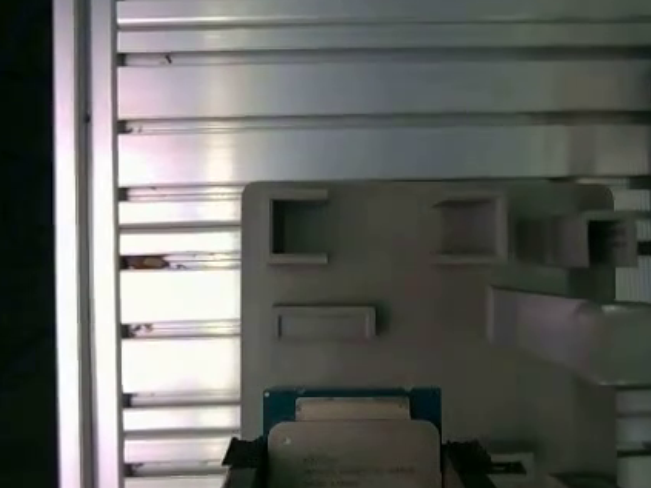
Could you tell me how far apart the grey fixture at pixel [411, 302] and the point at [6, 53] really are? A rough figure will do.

That's roughly 1123 millimetres.

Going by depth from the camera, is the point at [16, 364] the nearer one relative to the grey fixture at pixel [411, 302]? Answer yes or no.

No

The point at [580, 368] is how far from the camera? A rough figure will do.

Maybe 226 millimetres.

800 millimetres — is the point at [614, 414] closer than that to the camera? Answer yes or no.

Yes

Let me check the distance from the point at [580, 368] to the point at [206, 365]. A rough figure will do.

208 millimetres or so.

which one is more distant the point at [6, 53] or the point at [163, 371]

The point at [6, 53] is farther.

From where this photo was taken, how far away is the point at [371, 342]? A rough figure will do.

351 millimetres from the camera.

